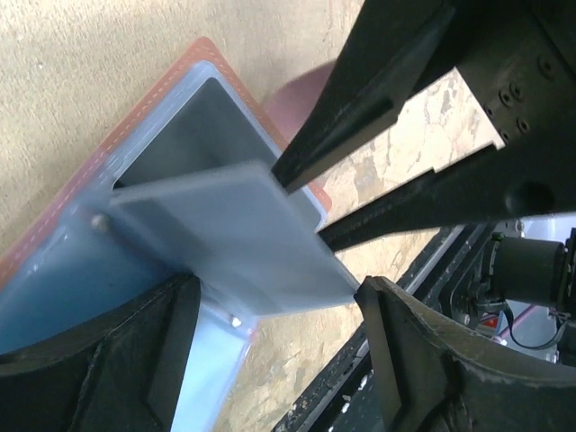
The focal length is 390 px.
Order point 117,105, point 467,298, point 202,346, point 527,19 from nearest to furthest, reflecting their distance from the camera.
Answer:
1. point 527,19
2. point 117,105
3. point 202,346
4. point 467,298

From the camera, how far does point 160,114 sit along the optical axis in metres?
0.144

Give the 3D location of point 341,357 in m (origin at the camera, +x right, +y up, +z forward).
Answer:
(0.034, -0.089, 0.241)

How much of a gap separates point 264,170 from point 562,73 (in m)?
0.073

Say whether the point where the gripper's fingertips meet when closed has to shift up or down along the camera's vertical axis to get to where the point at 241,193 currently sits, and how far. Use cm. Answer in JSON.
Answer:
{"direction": "up", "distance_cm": 3.1}

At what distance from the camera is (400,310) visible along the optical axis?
10.1 cm

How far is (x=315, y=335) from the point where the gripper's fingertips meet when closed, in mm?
84

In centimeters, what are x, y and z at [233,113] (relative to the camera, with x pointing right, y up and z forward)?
(-2.3, 4.2, 16.2)

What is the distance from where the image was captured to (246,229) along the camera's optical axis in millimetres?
111

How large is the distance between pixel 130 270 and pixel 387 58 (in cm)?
10.9

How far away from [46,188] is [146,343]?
6.0 cm

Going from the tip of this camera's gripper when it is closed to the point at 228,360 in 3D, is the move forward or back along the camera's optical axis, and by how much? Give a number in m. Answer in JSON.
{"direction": "forward", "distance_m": 0.026}

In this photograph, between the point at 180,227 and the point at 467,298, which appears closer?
the point at 180,227

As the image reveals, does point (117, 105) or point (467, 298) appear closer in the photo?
point (117, 105)

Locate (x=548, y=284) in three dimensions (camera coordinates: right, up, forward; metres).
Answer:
(0.230, -0.061, 0.333)

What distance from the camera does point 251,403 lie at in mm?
188

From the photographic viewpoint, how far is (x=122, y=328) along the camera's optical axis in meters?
0.089

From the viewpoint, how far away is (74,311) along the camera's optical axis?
128 mm

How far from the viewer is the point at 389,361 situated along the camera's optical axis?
0.356 ft

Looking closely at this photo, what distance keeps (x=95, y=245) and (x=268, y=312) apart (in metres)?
0.071

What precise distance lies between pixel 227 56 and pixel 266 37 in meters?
0.025

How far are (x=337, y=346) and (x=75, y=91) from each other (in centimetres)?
18.9

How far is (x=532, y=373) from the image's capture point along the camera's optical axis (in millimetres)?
57

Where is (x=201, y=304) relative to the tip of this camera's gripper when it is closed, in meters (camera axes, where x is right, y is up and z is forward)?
(-0.033, -0.011, 0.011)

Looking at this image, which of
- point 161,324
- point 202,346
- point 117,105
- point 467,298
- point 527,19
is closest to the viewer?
point 527,19

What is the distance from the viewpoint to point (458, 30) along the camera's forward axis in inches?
3.72

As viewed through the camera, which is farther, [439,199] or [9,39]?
[9,39]
